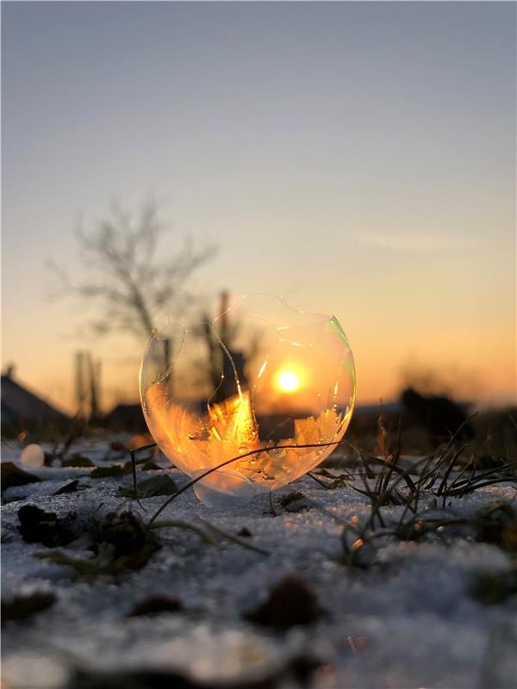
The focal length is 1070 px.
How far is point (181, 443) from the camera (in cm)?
37.1
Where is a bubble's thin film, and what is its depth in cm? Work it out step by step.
Position in the image: (249, 394)
Endpoints: (146, 419), (354, 368)
Span in the image = sqrt((354 - 146)^2 + (419 - 368)^2) = 214 px
True span: about 7.5 cm
Depth = focal length * true span / span in the image = 1070 * 7.5 / 214 = 37.5 cm
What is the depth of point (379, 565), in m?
0.284
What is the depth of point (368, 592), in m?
0.271
